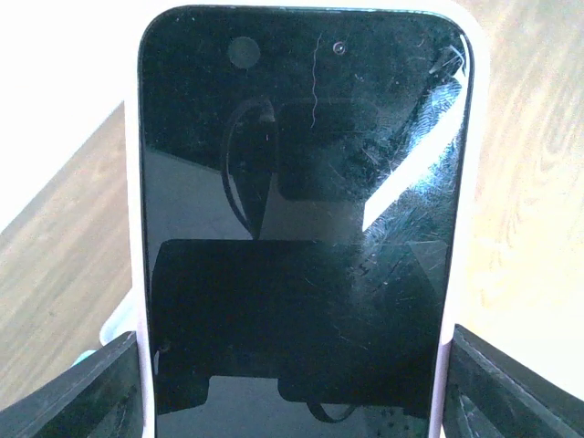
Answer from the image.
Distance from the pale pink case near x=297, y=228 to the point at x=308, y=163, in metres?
0.014 m
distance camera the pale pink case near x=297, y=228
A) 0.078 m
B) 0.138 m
A)
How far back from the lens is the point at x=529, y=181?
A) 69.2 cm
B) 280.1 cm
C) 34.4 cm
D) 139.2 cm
C)
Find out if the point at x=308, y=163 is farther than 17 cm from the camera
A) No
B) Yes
A)
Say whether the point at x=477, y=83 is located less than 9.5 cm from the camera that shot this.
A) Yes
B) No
A)
